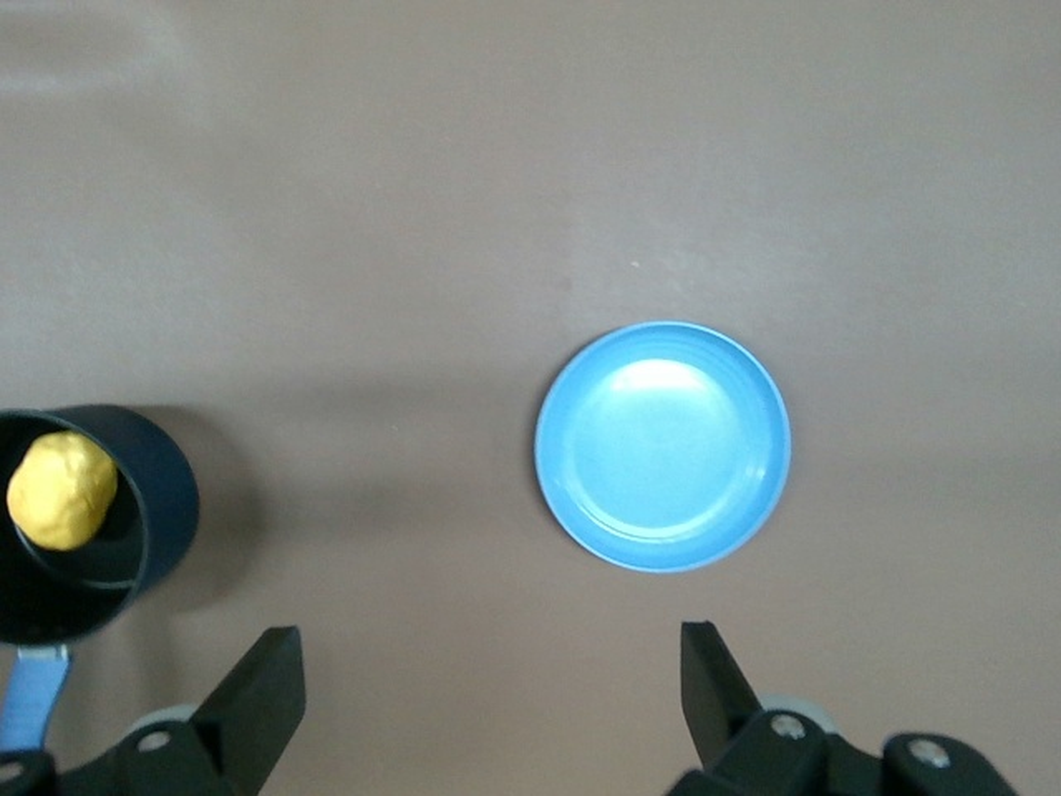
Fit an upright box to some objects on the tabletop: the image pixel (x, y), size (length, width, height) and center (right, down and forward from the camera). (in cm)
- blue plate: [662, 446], [19.4, 19.2, 1.9], [10.3, 3.9, 51.0] cm

